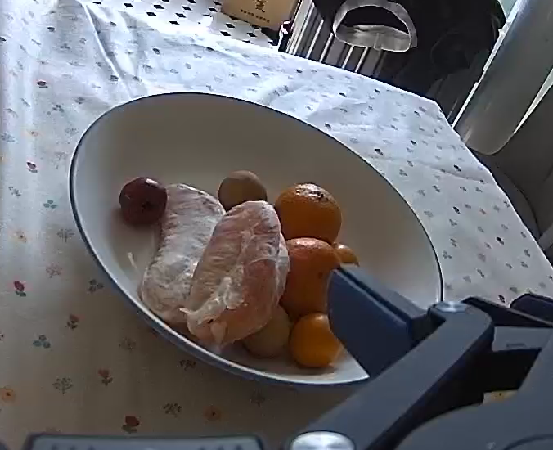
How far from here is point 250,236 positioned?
0.911 feet

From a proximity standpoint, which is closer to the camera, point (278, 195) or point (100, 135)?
point (100, 135)

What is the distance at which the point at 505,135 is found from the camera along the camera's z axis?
138.8 cm

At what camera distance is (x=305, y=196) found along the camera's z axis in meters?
0.339

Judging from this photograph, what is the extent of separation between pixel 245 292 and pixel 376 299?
5.35 inches

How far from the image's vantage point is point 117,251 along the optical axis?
0.290 meters

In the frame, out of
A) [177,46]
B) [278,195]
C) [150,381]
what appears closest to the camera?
[150,381]

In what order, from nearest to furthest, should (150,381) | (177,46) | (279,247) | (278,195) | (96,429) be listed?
(96,429) → (150,381) → (279,247) → (278,195) → (177,46)

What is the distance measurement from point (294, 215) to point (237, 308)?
0.312ft

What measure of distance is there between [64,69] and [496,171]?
3.699ft

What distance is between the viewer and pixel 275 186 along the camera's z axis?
382 mm

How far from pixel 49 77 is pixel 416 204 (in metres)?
0.285

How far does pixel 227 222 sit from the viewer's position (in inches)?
11.47

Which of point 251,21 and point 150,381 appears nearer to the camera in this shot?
point 150,381

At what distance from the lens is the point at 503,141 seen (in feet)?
4.569

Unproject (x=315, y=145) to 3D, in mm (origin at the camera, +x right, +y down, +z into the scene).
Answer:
(26, -51, 395)

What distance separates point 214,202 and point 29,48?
198 millimetres

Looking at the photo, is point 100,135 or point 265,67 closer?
point 100,135

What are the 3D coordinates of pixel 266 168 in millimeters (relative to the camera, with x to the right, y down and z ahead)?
(-6, -36, 384)

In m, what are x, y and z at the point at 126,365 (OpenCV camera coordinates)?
(-0.064, 0.063, 0.258)

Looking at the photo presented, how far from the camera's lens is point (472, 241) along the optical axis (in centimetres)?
45.4

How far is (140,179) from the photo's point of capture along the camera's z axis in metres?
0.305

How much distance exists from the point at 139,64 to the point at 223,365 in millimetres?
294
